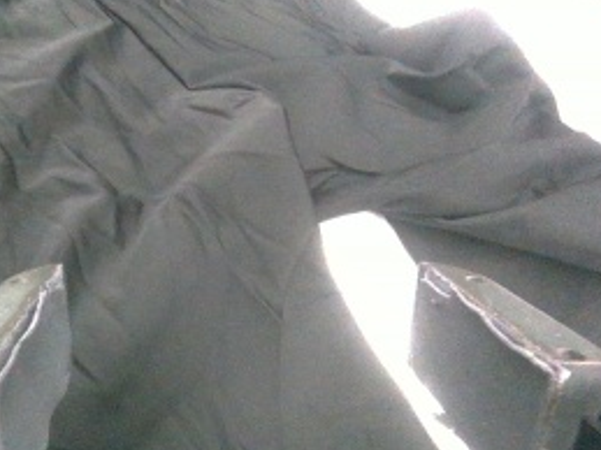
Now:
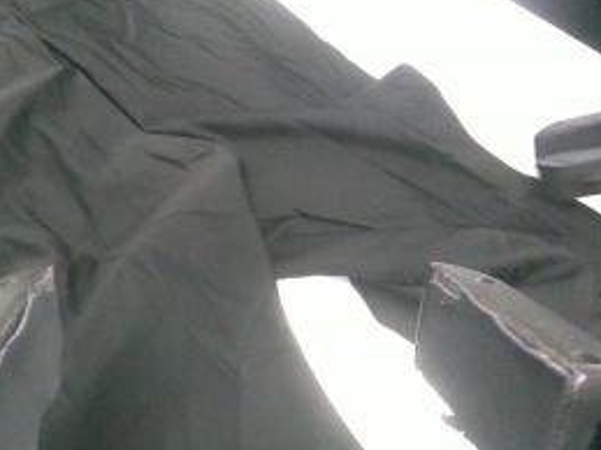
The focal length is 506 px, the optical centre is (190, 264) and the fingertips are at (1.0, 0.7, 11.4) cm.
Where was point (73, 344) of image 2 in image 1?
[119, 277]
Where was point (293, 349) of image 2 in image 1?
[333, 294]
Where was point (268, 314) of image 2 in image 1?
[309, 257]
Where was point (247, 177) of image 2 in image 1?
[289, 124]
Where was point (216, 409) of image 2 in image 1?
[257, 345]
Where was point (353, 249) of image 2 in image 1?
[391, 190]
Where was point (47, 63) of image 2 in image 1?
[97, 19]
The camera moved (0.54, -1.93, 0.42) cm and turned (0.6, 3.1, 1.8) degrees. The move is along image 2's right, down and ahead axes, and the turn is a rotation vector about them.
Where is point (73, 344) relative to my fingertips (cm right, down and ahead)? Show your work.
In image 1: (119, 277)
Lens distortion: small
Corrected for the turn = (119, 277) rotated by (-0.6, -3.1, -1.8) degrees = (91, 285)
Shift in y = 285 − 344 = -59 px
Pixels from centre = 285 − 264 = 21 px
Depth = (focal length × move down − pixels from centre × move ahead) / shift = (506 × (-1.93) − 21 × 0.42) / (-59) = (-976.58 − 8.82) / (-59) = -985.4 / (-59) = 16.7 cm
Right of the camera = (x − centre x) × depth / focal length = (73 − 190) × 16.7 / 506 = -3.9 cm
Down from the camera = (y − centre y) × depth / focal length = (344 − 264) × 16.7 / 506 = 2.6 cm
From the fingertips = (right, down, depth) − fingertips = (-3.9, 2.6, 16.7) − (1.0, 0.7, 11.4) = (-4.9, 1.9, 5.3) cm
Is that point where the fingertips would close? no
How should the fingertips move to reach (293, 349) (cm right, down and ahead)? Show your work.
In image 1: (333, 294)
Lens distortion: small
Corrected for the turn = (333, 294) rotated by (-0.6, -3.1, -1.8) degrees = (305, 295)
Shift in y = 295 − 349 = -54 px
Pixels from centre = 295 − 264 = 31 px
Depth = (focal length × move down − pixels from centre × move ahead) / shift = (506 × (-1.93) − 31 × 0.42) / (-54) = (-976.58 − 13.02) / (-54) = -989.6 / (-54) = 18.3 cm
Right of the camera = (x − centre x) × depth / focal length = (293 − 190) × 18.3 / 506 = 3.7 cm
Down from the camera = (y − centre y) × depth / focal length = (349 − 264) × 18.3 / 506 = 3.1 cm
From the fingertips = (right, down, depth) − fingertips = (3.7, 3.1, 18.3) − (1.0, 0.7, 11.4) = (2.7, 2.4, 6.9) cm
Is that point where the fingertips would close? no
